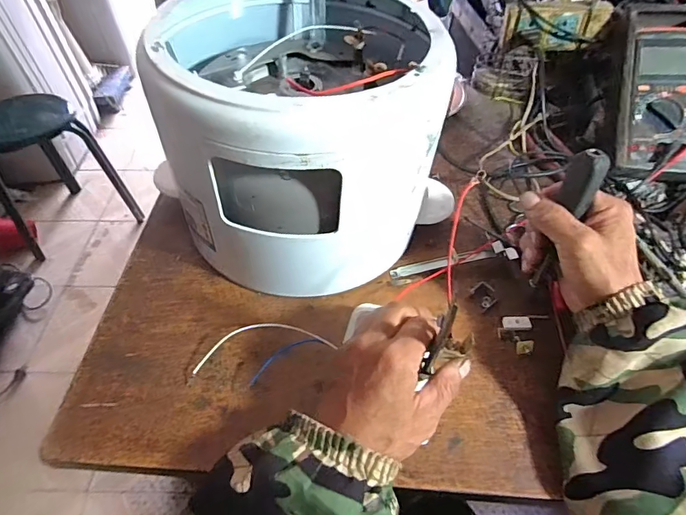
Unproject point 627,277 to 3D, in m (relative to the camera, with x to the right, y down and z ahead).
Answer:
(0.221, 0.015, 0.337)

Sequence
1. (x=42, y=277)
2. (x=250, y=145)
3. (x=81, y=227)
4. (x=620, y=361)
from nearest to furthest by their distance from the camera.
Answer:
1. (x=250, y=145)
2. (x=620, y=361)
3. (x=42, y=277)
4. (x=81, y=227)

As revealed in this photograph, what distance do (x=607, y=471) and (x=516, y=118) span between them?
49.1cm

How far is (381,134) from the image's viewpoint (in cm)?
30.6

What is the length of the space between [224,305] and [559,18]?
550 millimetres

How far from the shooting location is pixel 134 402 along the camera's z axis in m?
0.354

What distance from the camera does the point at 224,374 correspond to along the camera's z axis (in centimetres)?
37.4

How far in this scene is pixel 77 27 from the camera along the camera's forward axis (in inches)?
75.74

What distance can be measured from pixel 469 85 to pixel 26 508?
126.0 cm

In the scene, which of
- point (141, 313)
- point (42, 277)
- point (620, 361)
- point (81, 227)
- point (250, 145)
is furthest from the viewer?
point (81, 227)

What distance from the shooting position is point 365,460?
283 millimetres

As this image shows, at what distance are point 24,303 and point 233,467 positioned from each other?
1264 millimetres

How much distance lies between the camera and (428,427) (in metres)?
0.306

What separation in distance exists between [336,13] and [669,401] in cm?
45.4

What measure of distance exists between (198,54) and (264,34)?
0.081 meters

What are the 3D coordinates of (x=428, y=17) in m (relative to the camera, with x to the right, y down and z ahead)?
(0.072, -0.204, 0.365)

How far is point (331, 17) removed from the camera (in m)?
0.455

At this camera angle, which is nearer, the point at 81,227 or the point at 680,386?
the point at 680,386

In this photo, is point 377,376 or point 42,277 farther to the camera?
point 42,277

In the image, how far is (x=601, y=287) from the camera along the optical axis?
333 mm

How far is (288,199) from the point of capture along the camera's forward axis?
34.9cm

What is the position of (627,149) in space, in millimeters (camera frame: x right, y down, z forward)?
(353, -134, 537)

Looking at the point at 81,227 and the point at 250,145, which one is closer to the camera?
the point at 250,145
